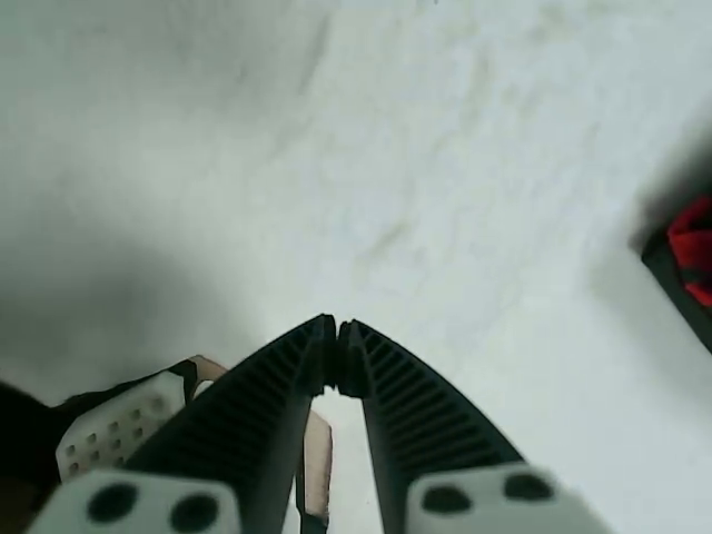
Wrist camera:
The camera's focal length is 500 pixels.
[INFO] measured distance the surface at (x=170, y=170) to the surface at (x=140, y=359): 0.084 metres
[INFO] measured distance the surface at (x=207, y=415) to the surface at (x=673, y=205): 0.219 metres
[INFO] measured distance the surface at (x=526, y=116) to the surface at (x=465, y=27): 0.043 metres
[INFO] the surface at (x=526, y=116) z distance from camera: 0.208 metres
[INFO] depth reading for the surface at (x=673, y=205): 0.224 metres
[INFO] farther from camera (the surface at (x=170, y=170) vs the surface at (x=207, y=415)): the surface at (x=170, y=170)
